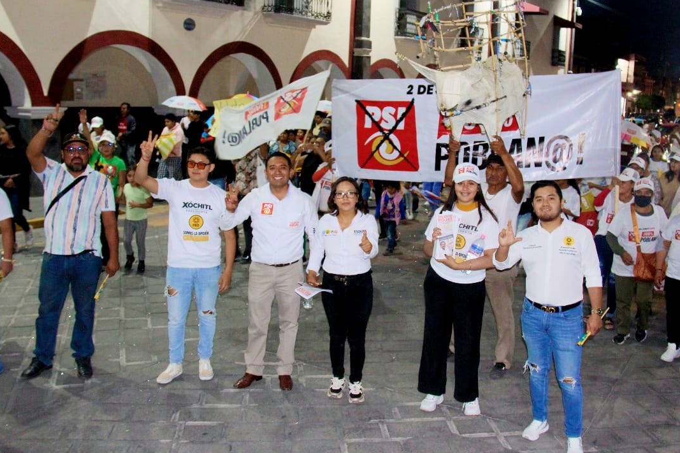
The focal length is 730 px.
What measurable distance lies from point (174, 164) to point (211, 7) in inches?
258

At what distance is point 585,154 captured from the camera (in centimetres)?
660

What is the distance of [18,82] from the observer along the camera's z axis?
13463mm

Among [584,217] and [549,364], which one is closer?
[549,364]

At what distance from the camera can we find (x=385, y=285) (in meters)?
9.05

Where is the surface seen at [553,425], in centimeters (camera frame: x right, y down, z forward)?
(155, 145, 528)

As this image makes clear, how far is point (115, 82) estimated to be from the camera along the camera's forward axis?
57.9 feet

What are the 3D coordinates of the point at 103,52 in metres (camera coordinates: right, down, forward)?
(-5.58, -4.11, 17.15)

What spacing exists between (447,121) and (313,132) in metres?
8.27

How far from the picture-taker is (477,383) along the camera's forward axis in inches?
211

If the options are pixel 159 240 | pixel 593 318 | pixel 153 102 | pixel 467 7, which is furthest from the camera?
pixel 467 7

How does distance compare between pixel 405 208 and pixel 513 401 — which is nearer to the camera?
pixel 513 401

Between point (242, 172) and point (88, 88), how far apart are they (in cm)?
929

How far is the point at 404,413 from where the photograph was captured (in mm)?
5420

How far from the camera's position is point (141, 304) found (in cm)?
791

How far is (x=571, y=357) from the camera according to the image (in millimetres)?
4715

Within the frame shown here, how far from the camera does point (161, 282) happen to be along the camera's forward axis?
8789 mm

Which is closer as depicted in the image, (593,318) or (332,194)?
(593,318)

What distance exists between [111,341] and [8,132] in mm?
4636

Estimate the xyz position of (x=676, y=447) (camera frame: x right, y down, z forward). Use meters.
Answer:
(2.32, 1.53, 4.99)

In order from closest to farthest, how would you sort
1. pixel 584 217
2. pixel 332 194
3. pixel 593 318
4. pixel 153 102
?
pixel 593 318 < pixel 332 194 < pixel 584 217 < pixel 153 102

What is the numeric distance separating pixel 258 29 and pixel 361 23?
2.59 metres

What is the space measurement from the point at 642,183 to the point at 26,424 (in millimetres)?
5625
